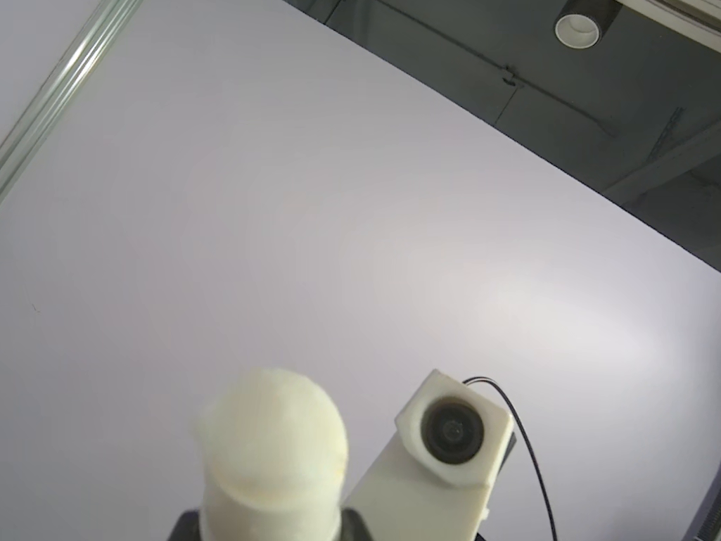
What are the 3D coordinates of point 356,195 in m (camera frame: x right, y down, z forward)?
(-0.013, -0.099, 0.672)

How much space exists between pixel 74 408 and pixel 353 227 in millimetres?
453

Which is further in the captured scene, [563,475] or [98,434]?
[563,475]

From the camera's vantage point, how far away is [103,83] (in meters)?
0.666

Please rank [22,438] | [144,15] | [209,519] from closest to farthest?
1. [209,519]
2. [22,438]
3. [144,15]

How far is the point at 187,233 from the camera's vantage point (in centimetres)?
64.4

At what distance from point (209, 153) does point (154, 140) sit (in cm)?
8.8

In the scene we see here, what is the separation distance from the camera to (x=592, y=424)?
0.657 metres

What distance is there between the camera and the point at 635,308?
682 mm

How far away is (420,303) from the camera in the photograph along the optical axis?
65.8 cm

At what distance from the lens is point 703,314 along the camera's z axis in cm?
68.9

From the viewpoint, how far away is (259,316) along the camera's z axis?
63.6cm

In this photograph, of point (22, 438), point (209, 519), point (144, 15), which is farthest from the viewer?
point (144, 15)

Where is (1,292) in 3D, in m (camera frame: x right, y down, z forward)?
(-0.523, 0.030, 0.607)

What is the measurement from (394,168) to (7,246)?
0.575m

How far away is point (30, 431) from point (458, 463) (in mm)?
651

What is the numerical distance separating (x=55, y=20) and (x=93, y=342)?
431 mm

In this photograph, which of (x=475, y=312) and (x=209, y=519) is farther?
(x=475, y=312)

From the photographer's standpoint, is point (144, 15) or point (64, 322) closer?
point (64, 322)

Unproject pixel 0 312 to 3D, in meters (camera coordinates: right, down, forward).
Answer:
(-0.522, 0.057, 0.603)

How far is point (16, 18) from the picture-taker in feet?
1.779

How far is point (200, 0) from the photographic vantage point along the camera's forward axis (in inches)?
27.45

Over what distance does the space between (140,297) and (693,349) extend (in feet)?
2.364
